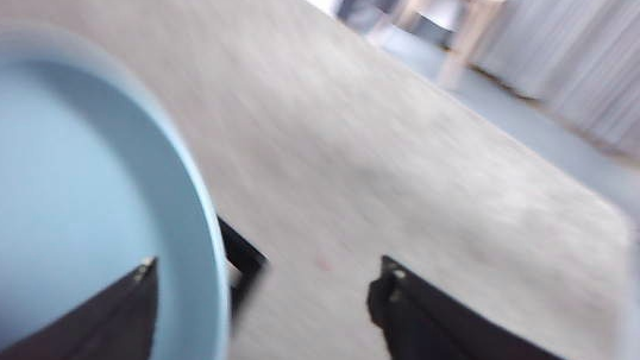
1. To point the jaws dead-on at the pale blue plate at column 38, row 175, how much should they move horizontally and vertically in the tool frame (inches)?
left 4.7 inches, down 1.2 inches
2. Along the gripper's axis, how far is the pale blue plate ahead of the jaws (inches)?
around 5.7 inches
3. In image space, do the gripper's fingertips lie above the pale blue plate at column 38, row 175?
no
